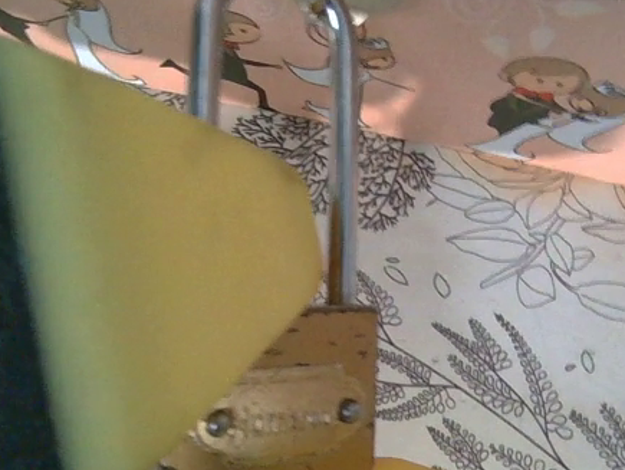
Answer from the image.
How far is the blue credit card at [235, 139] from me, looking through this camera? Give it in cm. I can't find the blue credit card in this picture.
Let me check the distance from the point at [532, 174] to the point at [168, 164]. Give it in cm. ~10.5cm
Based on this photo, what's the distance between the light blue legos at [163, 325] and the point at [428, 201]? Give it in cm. I can't tell, because I don't see any light blue legos.
Checking: how far is the point at [380, 237] from my camera right now? Give it in cm. ~12.8cm
The small brass padlock at [289, 418] closer than the point at [461, 242]? Return a boolean. True
